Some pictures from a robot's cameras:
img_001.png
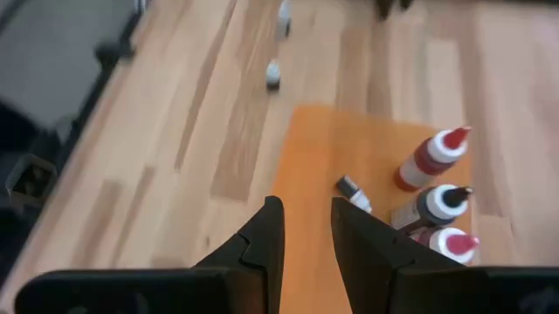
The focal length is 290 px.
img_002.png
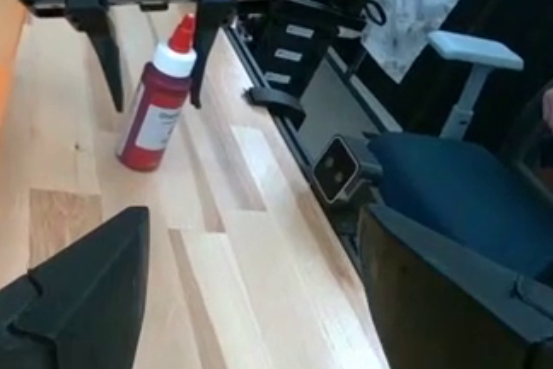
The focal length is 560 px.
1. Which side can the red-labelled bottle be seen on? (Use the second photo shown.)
left
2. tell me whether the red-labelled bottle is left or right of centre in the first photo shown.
right
